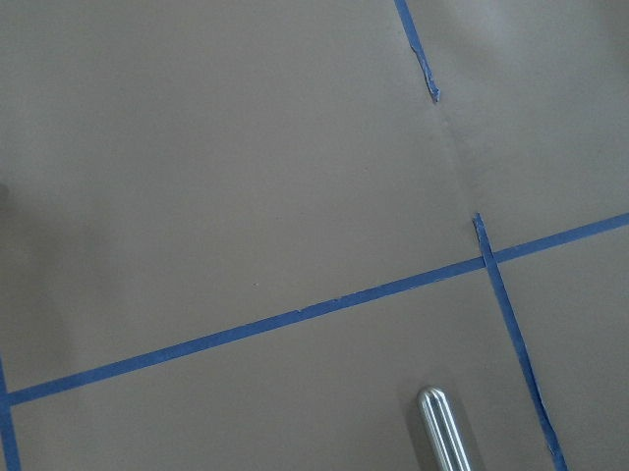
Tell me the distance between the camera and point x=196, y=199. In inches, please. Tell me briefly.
About 15.0 in from the camera.

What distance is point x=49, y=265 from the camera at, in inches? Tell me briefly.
14.3 in, roughly.

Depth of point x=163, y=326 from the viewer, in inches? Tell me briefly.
Maybe 14.2 in.

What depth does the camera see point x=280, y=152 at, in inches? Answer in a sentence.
That's 15.4 in.

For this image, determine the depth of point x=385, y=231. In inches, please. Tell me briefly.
About 15.2 in.

